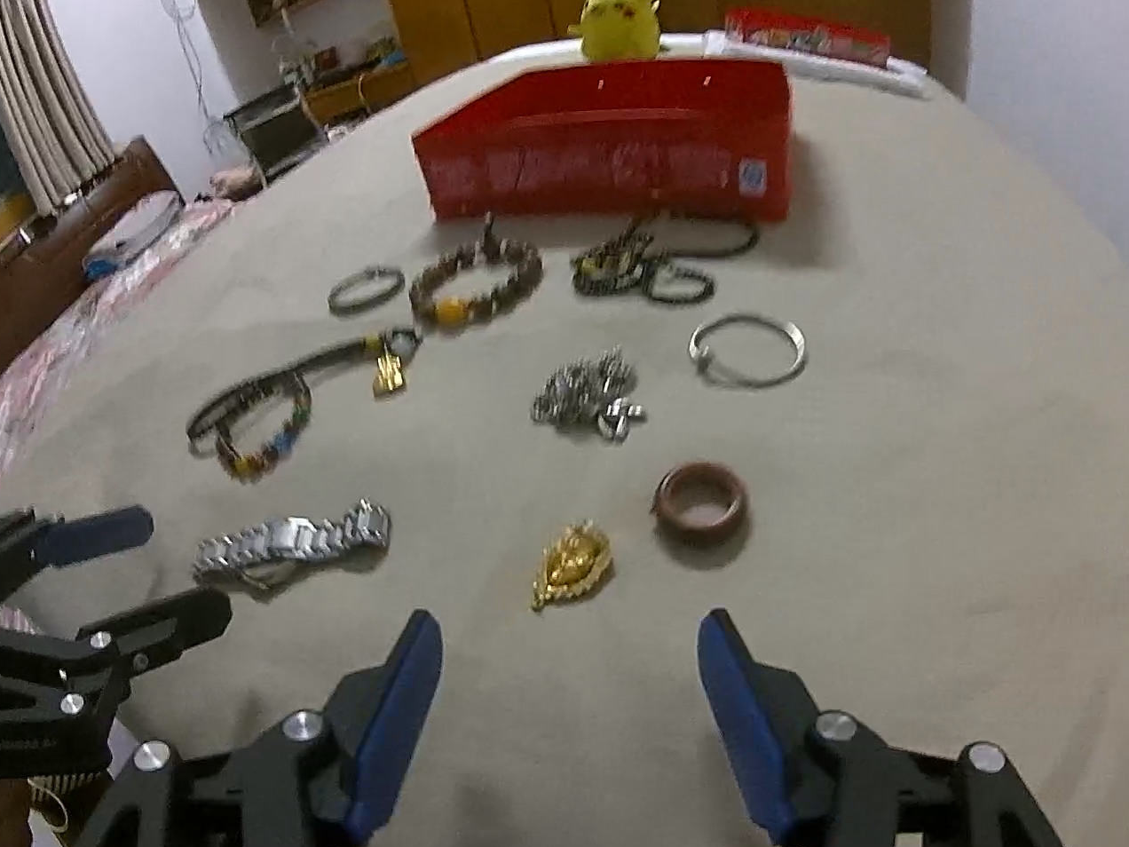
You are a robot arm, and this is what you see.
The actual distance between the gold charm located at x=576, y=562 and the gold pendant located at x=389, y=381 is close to 13.1 centimeters.
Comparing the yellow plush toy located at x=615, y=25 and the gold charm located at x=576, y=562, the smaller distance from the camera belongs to the gold charm.
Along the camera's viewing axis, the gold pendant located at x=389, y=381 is 23.4 centimeters out.
